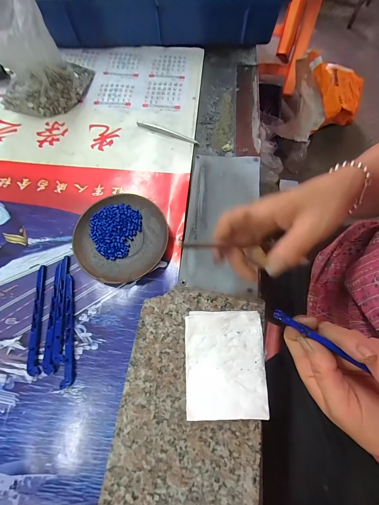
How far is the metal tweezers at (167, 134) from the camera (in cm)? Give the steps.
Edge pixels: (136, 122), (198, 143)
True span across the view ~ 10.0 cm
Apparent span = sqrt((198 - 136)**2 + (143 - 122)**2) = 65 px
Focal length ~ 230 px
Depth = focal length * true span / apparent span = 230 * 10.0 / 65 = 35.4 cm
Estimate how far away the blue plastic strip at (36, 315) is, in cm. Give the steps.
Edge pixels: (40, 267), (33, 377)
True span across the view ~ 12.7 cm
Apparent span = sqrt((40 - 33)**2 + (377 - 267)**2) = 110 px
Depth = focal length * true span / apparent span = 230 * 12.7 / 110 = 26.6 cm
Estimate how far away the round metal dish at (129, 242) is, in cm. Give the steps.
Edge pixels: (72, 239), (168, 239)
True span across the view ~ 12.2 cm
Apparent span = 168 - 72 = 96 px
Depth = focal length * true span / apparent span = 230 * 12.2 / 96 = 29.2 cm
